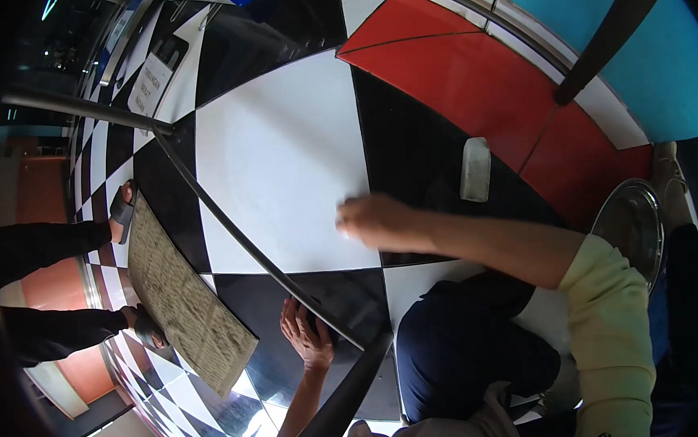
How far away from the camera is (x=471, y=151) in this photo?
0.997ft

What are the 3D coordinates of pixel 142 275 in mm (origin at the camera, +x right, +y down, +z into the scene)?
(-740, 208, 639)

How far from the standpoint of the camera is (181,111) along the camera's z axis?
0.505m

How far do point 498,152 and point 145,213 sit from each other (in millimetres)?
914

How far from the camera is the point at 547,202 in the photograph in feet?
0.986

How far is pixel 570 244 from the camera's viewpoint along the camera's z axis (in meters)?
0.171

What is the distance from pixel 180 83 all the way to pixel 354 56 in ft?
1.667

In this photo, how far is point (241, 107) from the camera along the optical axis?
44.4 cm

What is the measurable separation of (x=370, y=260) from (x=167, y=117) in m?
0.666

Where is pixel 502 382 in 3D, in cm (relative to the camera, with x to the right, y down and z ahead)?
(22.3, 25.0, 25.7)

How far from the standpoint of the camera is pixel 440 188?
0.348 m

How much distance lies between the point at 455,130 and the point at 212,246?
55.0cm

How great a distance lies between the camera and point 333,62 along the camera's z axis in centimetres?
38.7

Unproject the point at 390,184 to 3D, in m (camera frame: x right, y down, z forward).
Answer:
(0.064, -0.053, 0.379)

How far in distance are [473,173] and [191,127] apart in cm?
62.1

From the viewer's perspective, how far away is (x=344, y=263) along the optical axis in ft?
1.362

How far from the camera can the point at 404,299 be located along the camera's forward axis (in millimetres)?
398

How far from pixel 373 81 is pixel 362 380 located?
17.23 inches
